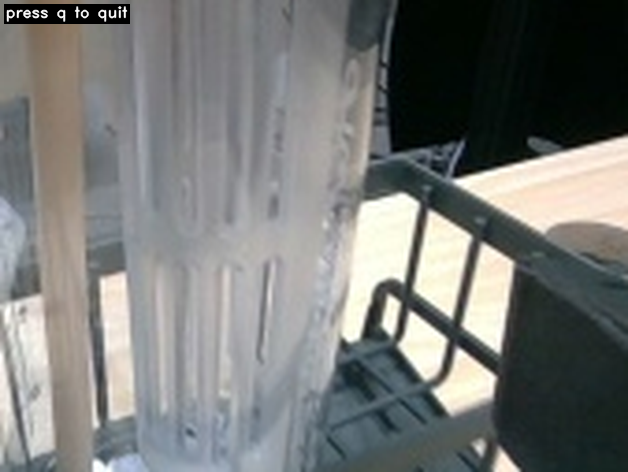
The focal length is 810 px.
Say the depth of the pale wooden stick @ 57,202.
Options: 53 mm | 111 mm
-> 111 mm
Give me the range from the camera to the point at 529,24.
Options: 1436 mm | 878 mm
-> 1436 mm
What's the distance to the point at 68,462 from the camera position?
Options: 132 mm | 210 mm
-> 132 mm
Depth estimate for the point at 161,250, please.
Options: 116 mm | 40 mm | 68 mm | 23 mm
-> 116 mm
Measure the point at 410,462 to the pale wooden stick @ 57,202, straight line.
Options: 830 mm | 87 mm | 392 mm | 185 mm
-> 87 mm
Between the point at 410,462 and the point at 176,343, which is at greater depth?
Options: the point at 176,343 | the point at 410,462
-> the point at 410,462
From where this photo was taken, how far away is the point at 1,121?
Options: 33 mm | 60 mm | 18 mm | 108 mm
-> 108 mm
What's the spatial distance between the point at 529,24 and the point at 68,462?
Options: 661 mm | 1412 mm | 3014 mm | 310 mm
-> 1412 mm
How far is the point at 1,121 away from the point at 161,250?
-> 30 mm.
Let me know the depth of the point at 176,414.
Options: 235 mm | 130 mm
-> 130 mm
